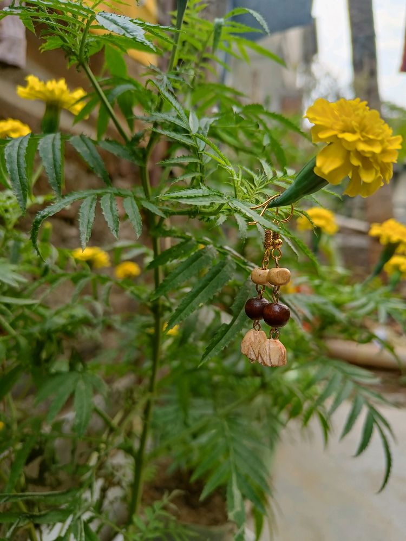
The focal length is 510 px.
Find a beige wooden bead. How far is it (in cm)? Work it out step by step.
Pixel: (252, 343)
Edges: (247, 356), (257, 330)
Span in the image = sqrt((257 - 247)^2 + (356 - 330)^2) = 28 px
Actual span ≈ 1.0 cm
Depth = focal length * actual span / span in the image = 510 * 1.0 / 28 = 18.2 cm
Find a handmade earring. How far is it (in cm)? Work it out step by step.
Pixel: (265, 307)
Edges: (263, 365), (276, 195)
Span in the image = sqrt((276 - 263)^2 + (365 - 195)^2) = 170 px
Actual span ≈ 6.2 cm
Depth = focal length * actual span / span in the image = 510 * 6.2 / 170 = 18.6 cm
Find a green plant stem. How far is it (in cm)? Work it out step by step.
Pixel: (158, 320)
Edges: (128, 520), (181, 20)
Span in the image = sqrt((181 - 128)^2 + (520 - 20)^2) = 503 px
Actual span ≈ 26.6 cm
Depth = focal length * actual span / span in the image = 510 * 26.6 / 503 = 27.0 cm
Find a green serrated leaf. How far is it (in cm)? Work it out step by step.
Pixel: (230, 327)
Edges: (202, 362), (251, 281)
Span in the image = sqrt((251 - 202)^2 + (362 - 281)^2) = 95 px
Actual span ≈ 3.6 cm
Depth = focal length * actual span / span in the image = 510 * 3.6 / 95 = 19.3 cm
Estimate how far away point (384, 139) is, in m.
0.167
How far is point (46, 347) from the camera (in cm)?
26.3
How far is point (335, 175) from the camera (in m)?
0.163
